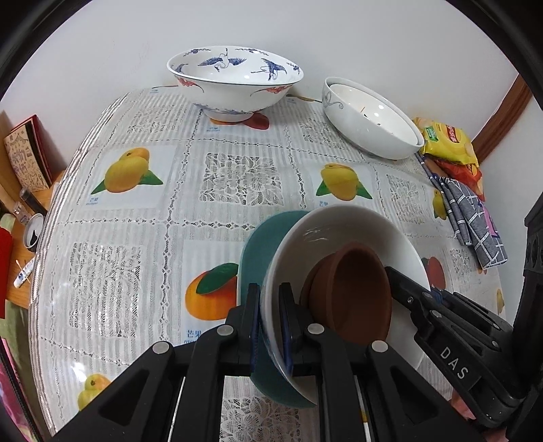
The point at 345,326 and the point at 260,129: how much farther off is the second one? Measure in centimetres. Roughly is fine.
About 14 centimetres
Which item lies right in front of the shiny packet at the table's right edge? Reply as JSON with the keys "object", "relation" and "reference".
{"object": "dark patterned cloth", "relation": "next to", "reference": "shiny packet"}
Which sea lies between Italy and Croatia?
The Adriatic Sea lies between Italy and Croatia.
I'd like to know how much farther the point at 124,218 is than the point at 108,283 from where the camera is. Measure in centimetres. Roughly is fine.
About 3 centimetres
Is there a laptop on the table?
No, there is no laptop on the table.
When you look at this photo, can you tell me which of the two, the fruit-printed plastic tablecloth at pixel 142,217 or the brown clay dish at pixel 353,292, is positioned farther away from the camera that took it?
The fruit-printed plastic tablecloth
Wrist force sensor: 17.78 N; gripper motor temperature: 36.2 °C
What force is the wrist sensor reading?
The wrist force sensor reads 17.78 N.
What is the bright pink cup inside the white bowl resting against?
The cup is brown, not pink; it rests against the white bowl.
